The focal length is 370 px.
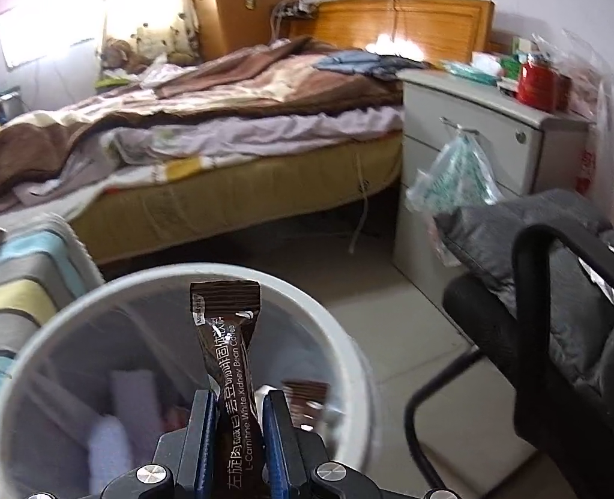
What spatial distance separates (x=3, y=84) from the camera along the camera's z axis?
74.74 inches

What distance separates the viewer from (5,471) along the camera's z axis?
0.129 metres

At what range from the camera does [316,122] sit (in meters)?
0.876

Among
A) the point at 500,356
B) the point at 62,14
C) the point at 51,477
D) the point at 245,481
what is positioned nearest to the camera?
the point at 245,481

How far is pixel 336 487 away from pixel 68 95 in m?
3.037

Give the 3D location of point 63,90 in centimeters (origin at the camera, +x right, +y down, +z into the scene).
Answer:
(-172.5, -130.2, 218.3)

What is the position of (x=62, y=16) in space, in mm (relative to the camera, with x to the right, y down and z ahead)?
(-1620, -1844, 1892)

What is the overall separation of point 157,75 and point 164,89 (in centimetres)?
21.2

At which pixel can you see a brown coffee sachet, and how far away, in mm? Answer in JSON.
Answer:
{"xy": [234, 388], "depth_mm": 108}

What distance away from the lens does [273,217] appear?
2.912 feet

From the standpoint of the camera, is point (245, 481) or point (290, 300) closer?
point (245, 481)

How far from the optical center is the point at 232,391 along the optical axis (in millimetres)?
107

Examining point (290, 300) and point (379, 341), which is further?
point (379, 341)

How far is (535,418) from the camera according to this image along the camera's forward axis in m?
0.295

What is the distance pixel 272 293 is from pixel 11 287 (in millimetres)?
253

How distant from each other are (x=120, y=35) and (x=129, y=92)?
1031 millimetres

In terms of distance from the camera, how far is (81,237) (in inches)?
28.18

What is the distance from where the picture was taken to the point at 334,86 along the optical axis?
3.045 ft
